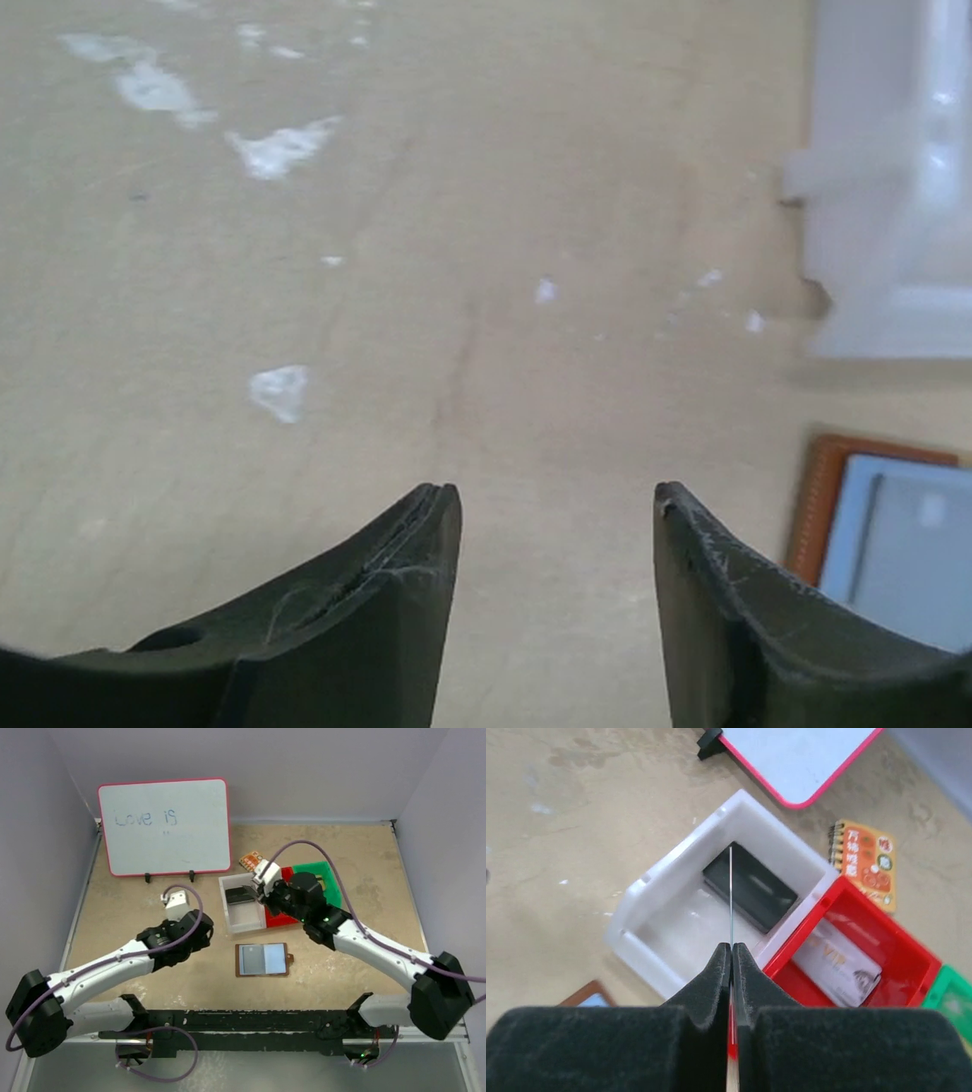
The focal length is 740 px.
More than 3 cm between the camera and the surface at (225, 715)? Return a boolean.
true
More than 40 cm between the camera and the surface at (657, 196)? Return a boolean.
false
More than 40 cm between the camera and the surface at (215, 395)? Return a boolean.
false
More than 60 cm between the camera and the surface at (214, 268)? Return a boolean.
false
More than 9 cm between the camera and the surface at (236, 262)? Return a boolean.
true
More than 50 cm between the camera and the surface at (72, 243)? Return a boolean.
false
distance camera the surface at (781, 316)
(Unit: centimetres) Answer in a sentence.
The surface at (781, 316) sits 23.7 cm from the camera.
